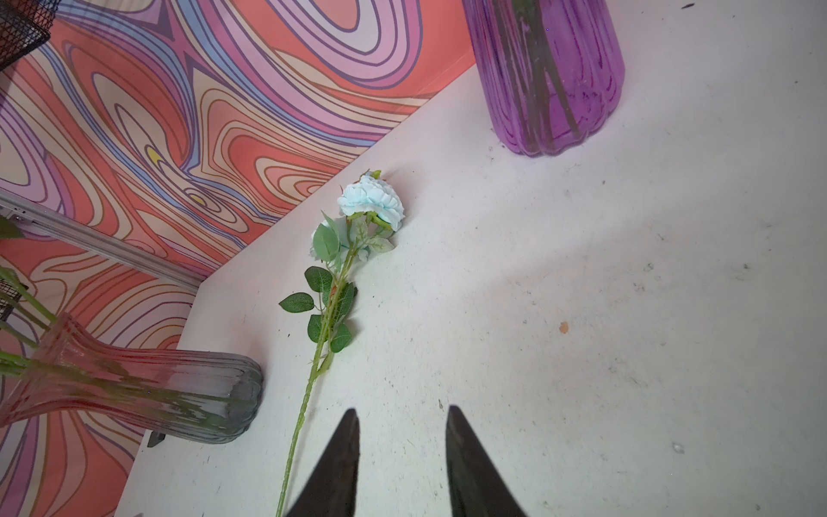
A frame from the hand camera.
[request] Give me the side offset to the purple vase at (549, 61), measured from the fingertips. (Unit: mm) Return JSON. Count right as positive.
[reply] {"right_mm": 117}
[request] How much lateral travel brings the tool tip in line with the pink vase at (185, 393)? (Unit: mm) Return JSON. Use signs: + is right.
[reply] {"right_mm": -239}
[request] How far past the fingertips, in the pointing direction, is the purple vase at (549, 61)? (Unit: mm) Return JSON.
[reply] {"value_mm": 189}
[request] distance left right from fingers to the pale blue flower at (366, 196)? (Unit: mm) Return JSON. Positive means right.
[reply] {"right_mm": -30}
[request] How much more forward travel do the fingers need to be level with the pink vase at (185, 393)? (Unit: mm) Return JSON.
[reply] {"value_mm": 171}
